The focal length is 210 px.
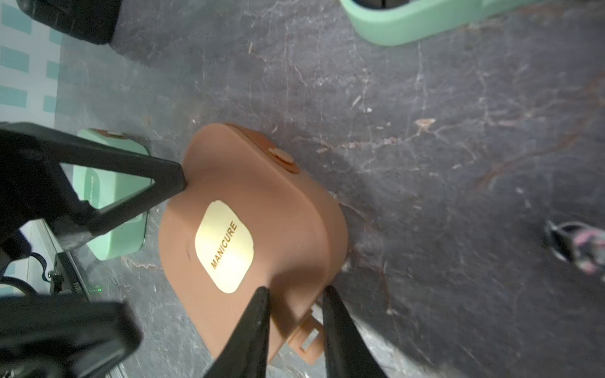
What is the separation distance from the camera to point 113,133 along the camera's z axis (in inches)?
9.05

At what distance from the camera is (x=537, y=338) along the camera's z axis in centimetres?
7.5

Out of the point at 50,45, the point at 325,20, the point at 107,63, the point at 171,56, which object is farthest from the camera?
the point at 50,45

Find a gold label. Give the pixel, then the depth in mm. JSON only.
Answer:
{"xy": [225, 248], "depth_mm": 117}

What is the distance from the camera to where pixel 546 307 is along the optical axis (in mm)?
74

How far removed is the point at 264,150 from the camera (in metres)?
0.11

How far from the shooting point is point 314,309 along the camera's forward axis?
114mm

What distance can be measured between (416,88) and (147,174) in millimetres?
151

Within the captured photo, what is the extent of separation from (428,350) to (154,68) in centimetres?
27.6

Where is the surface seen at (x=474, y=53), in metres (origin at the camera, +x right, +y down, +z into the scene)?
(0.070, -0.048, 0.084)

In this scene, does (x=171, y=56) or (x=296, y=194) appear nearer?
(x=296, y=194)

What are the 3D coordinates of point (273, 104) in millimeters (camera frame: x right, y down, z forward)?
(-15, -46, 131)

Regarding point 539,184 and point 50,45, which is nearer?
point 539,184

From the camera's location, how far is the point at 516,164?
0.08m

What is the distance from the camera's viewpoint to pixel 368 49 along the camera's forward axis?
0.341 ft

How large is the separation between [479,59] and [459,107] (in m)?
0.02

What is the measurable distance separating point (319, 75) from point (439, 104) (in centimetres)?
6.0

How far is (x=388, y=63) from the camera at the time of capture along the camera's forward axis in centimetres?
9.9
